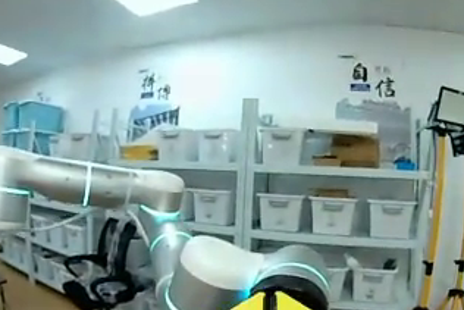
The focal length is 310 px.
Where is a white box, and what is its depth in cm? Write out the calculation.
Position in the image: (281, 210)
Edge pixels: (260, 213), (300, 213)
Apparent size = 300 − 260 = 40 px
True size ≈ 24.6 cm
Distance from the camera = focal length × true size ÷ apparent size = 310 × 24.6 ÷ 40 = 190.7 cm
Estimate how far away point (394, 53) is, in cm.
224.0
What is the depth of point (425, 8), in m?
1.870
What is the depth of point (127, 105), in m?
2.848
